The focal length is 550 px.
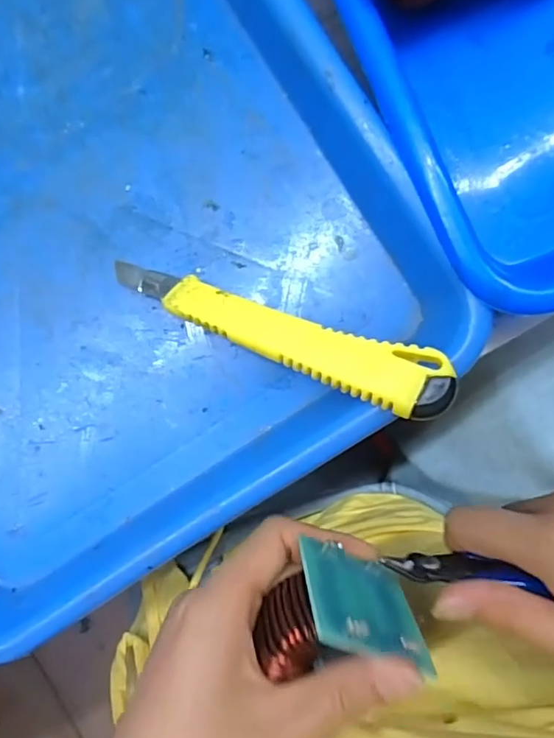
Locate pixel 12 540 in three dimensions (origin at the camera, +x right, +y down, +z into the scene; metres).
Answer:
(-0.112, 0.073, 0.231)

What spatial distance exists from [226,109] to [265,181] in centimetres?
3.2

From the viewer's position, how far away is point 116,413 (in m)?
0.230

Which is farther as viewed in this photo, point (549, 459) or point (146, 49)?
point (549, 459)

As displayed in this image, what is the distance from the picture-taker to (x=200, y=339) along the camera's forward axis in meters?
0.225

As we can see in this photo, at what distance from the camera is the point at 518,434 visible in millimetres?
292

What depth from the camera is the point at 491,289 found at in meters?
0.185

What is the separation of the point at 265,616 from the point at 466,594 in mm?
71

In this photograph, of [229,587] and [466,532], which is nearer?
[229,587]

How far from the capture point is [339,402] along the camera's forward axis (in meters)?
0.208

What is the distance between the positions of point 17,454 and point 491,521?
19.4 centimetres

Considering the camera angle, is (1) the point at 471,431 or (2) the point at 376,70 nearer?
(2) the point at 376,70

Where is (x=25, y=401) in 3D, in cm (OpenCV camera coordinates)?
(-10.6, 1.4, 23.3)

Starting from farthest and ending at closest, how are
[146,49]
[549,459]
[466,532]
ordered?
[549,459], [146,49], [466,532]

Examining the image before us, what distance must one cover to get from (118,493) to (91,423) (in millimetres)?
31

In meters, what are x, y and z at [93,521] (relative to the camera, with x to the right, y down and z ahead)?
(-0.077, 0.064, 0.228)

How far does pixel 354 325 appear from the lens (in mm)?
220

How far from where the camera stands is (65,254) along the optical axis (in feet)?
0.756

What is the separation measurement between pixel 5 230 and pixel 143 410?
3.67 inches

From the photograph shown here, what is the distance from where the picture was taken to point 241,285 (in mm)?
223

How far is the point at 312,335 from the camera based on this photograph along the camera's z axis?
19.6 centimetres

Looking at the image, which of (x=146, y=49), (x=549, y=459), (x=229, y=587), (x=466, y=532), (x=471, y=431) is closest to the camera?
(x=229, y=587)

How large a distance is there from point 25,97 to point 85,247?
6.5 centimetres
